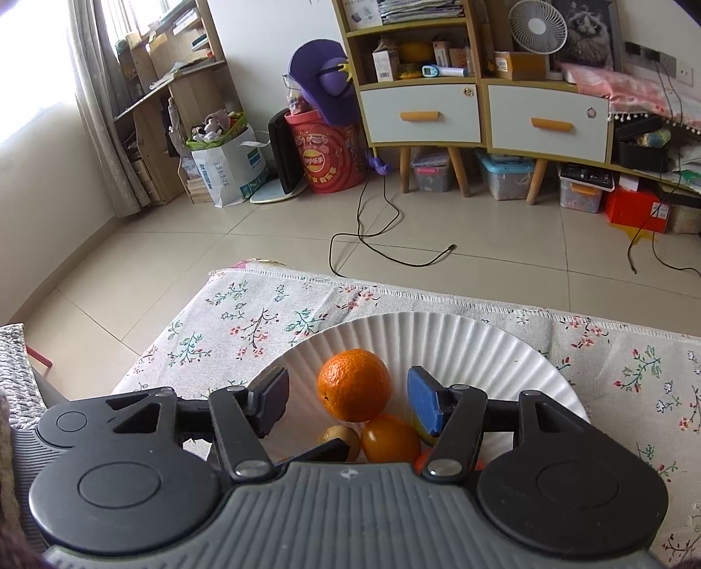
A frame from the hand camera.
<question>depth from camera for the floral tablecloth at pixel (246, 324)
[a] 46 cm [b] 30 cm</question>
<answer>b</answer>
<question>which of the white ribbed plate at pixel (438, 337) and the surface at (500, 392) does the camera see from farther away
[a] the white ribbed plate at pixel (438, 337) [b] the surface at (500, 392)</question>
<answer>a</answer>
<question>Depth to the surface at (613, 422), please.
[a] 49 cm [b] 27 cm [c] 15 cm [d] 8 cm</question>
<answer>c</answer>
<question>closer to camera: the orange at pixel (354, 384) or the surface at (510, 59)?
[a] the orange at pixel (354, 384) [b] the surface at (510, 59)</question>
<answer>a</answer>
<question>Depth reading at the yellow-orange fruit at pixel (389, 440)?
[a] 8 cm [b] 2 cm [c] 4 cm [d] 16 cm</question>
<answer>d</answer>
